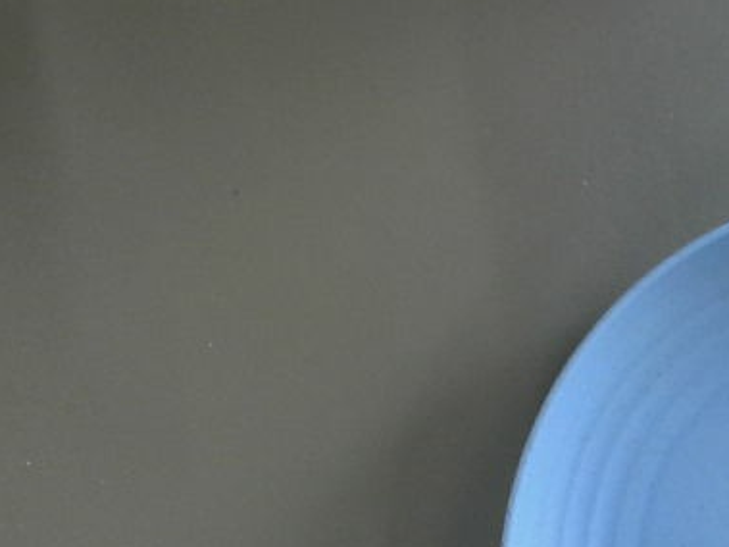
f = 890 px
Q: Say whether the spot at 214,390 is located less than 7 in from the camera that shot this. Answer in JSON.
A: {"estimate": false}
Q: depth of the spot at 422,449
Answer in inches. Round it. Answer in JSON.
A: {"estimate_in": 11}
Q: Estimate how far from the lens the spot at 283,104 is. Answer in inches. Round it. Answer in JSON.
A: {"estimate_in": 11}
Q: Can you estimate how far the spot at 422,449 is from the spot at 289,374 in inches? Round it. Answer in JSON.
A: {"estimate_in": 2}
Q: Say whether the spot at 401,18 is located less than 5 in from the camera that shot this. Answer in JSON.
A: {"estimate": false}
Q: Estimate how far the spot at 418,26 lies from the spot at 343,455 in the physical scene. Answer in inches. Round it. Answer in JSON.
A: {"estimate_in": 5}
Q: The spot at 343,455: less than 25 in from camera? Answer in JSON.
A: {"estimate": true}
